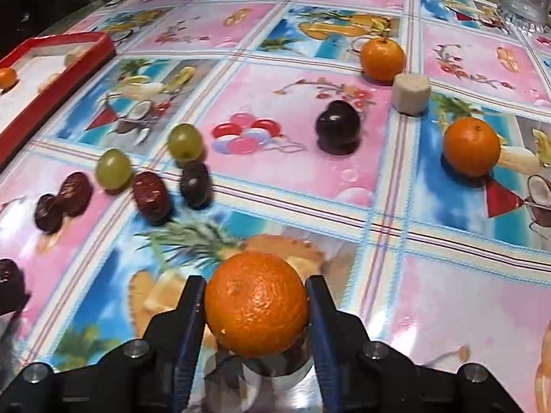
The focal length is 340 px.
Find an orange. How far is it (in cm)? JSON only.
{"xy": [256, 304], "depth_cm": 9.9}
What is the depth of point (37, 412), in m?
0.048
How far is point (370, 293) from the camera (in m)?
0.145
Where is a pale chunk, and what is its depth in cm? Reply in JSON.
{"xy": [411, 94], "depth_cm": 19.7}
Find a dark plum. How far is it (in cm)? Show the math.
Position in the image: (338, 125)
Opposite edges: (338, 99), (338, 156)
Span in the image = 156 - 99 = 57 px
Actual span ≈ 3.4 cm
Distance from the camera = focal length * actual span / span in the image = 340 * 3.4 / 57 = 20.3 cm
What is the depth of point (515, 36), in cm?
28.0
